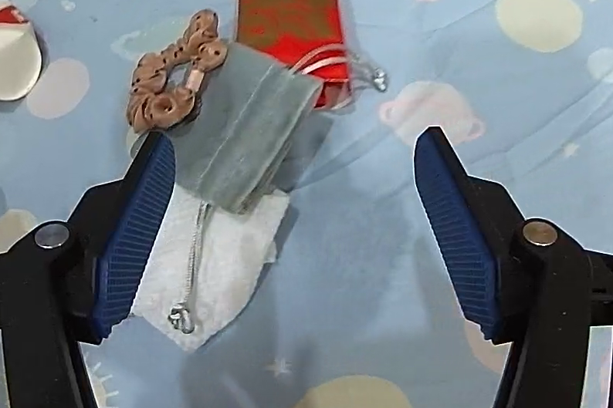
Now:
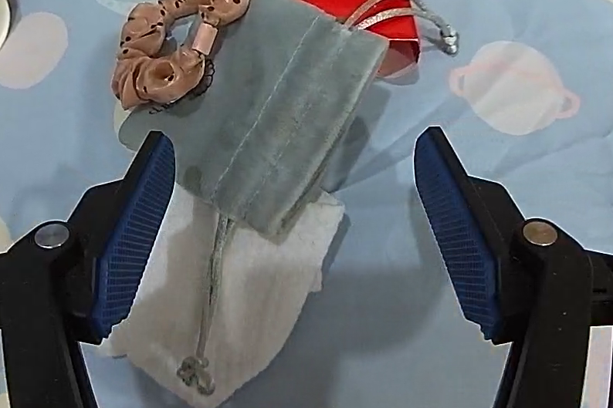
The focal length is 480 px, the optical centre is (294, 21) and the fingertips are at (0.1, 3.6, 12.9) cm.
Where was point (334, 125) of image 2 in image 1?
[280, 140]
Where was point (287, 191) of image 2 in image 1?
[246, 183]
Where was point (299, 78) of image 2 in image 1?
[257, 106]
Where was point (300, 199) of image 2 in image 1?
[256, 189]
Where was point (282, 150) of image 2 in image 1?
[243, 156]
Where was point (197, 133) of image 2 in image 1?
[187, 147]
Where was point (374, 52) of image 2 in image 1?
[309, 89]
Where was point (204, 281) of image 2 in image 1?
[190, 250]
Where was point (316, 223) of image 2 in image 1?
[269, 208]
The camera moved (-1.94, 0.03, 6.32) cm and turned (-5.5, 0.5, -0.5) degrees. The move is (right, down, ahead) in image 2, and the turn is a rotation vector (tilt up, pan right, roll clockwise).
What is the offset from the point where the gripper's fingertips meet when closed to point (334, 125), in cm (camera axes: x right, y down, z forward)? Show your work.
Same point in image 1: (280, 140)
Lens distortion: small
Without the rotation = (280, 140) rotated by (5.5, -0.5, 0.5) degrees = (275, 92)
Disparity in x = 275 - 334 = -59 px
Pixels from centre = 275 - 294 = -19 px
Depth = (focal length * move right - pixels from centre * move ahead) / disparity = (480 * (-1.94) - (-19) * 6.32) / (-59) = (-931.2 - (-120.08)) / (-59) = -811.12 / (-59) = 13.7 cm
Right of the camera = (x - centre x) * depth / focal length = (334 - 294) * 13.7 / 480 = 1.1 cm
Down from the camera = (y - centre y) * depth / focal length = (125 - 21) * 13.7 / 480 = 3.0 cm
From the fingertips = (right, down, depth) - fingertips = (1.1, 3.0, 13.7) - (0.1, 3.6, 12.9) = (1.0, -0.6, 0.8) cm
Would closing now pinch that exact spot? maybe
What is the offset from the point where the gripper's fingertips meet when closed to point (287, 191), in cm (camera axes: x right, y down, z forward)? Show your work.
Same point in image 1: (246, 183)
Lens distortion: small
Without the rotation = (246, 183) rotated by (5.5, -0.5, 0.5) degrees = (242, 133)
Disparity in y = 133 - 191 = -58 px
Pixels from centre = 133 - 21 = 112 px
Depth = (focal length * move down - pixels from centre * move ahead) / disparity = (480 * 0.03 - 112 * 6.32) / (-58) = (14.4 - 707.84) / (-58) = -693.44 / (-58) = 12.0 cm
Right of the camera ≈ -0.2 cm
Down from the camera ≈ 4.5 cm
From the fingertips = (right, down, depth) - fingertips = (-0.2, 4.5, 12.0) - (0.1, 3.6, 12.9) = (-0.3, 0.9, -0.9) cm
Would closing now pinch that exact spot? yes
